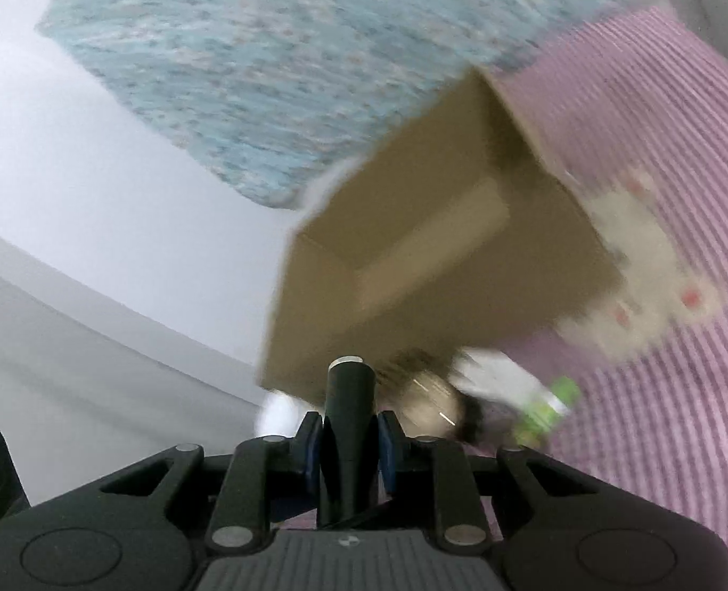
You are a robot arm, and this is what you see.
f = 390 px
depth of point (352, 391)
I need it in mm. About 139 mm.
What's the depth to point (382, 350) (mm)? About 296 mm.
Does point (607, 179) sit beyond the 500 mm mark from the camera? No.
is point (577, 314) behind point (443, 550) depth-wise Yes.
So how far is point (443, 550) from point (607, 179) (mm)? About 333 mm.
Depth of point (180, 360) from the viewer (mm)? About 1012 mm.
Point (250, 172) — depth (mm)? About 1147 mm.
